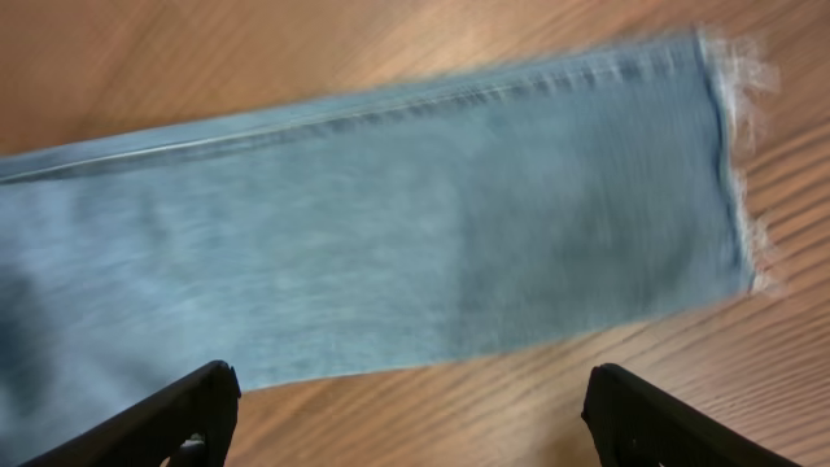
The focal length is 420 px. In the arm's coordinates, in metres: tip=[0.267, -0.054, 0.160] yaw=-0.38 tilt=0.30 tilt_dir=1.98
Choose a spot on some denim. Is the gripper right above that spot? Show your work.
Denim: at (454, 218)
Where the gripper would land: (471, 229)
Offset right in the picture ≈ -0.011 m
Offset up in the picture ≈ 0.006 m
Picture right, in the arm's axes = (cos(yaw), sin(yaw)) = (cos(-0.38), sin(-0.38)) = (0.929, -0.371)
Picture up, in the arm's axes = (-sin(yaw), cos(yaw)) = (0.371, 0.929)
Move = offset right × picture right + offset up × picture up = -0.011 × (0.929, -0.371) + 0.006 × (0.371, 0.929) = (-0.008, 0.010) m
Target = tip + move = (0.267, -0.054) + (-0.008, 0.010) = (0.259, -0.044) m
Distance to move = √((-0.008)² + 0.010²) = 0.013 m
Lined up (within 0.02 m)? 0.013 < 0.02, so yes
